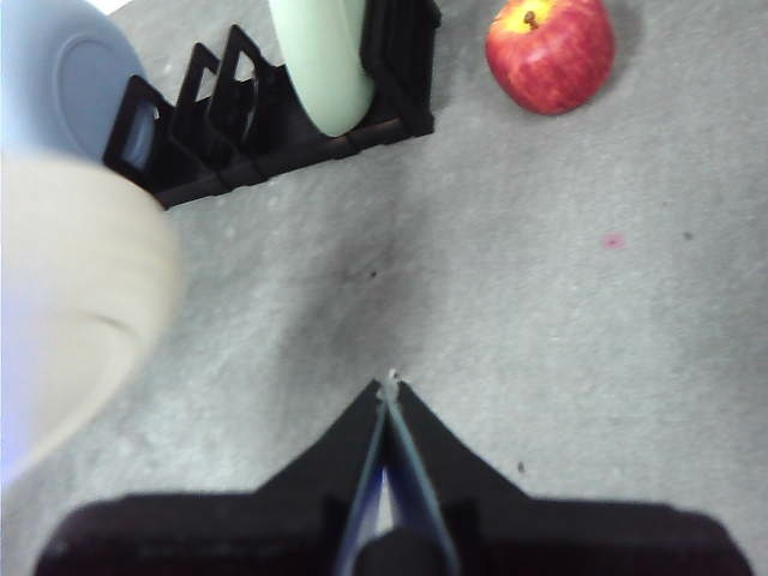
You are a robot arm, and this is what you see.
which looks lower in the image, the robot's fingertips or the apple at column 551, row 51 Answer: The robot's fingertips are lower in the image.
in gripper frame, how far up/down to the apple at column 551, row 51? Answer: For the arm to point straight at the apple at column 551, row 51, its up/down shift in gripper coordinates is 85 mm up.
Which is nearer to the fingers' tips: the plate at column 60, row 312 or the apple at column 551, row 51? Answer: Of the apple at column 551, row 51 and the plate at column 60, row 312, the fingertips are closer to the plate.
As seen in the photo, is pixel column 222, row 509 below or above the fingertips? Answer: In the photo, pixel column 222, row 509 is below the fingertips.
